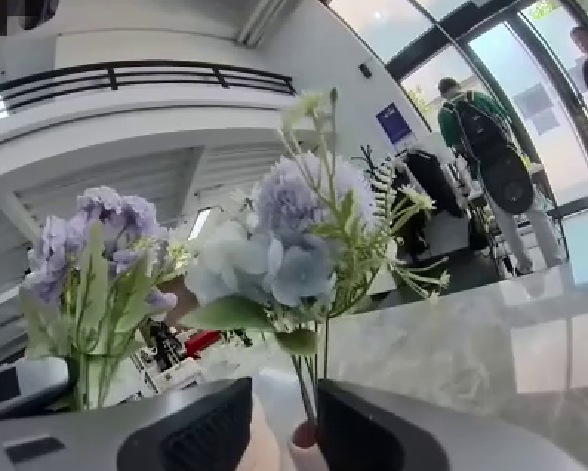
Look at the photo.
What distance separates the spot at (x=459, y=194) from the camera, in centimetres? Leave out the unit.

221.5

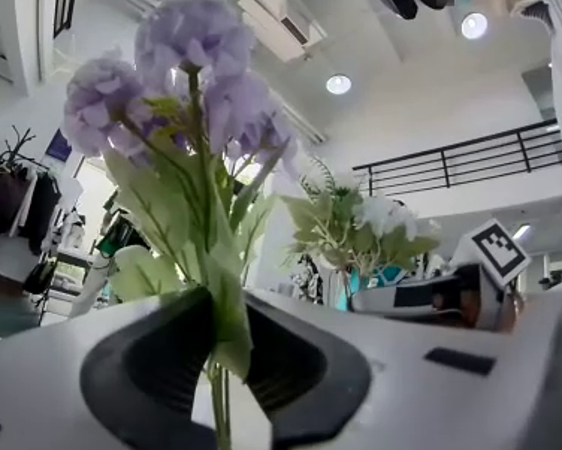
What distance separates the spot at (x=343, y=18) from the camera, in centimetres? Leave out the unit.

370.1

